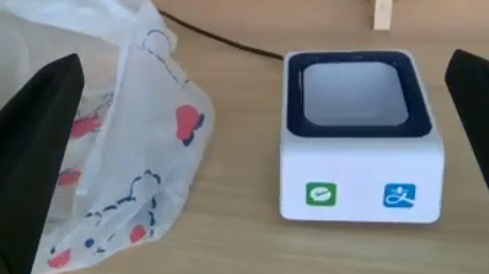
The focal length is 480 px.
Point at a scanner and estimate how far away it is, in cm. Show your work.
Location: (360, 139)
Edges: (282, 134), (440, 138)
Apparent size = sqrt((440 - 282)**2 + (138 - 134)**2) = 158 px
Actual size ~ 9.1 cm
Distance = focal length * actual size / apparent size = 480 * 9.1 / 158 = 27.6 cm
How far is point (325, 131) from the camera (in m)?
0.29
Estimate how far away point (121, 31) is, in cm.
39.1
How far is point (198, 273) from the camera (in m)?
0.28
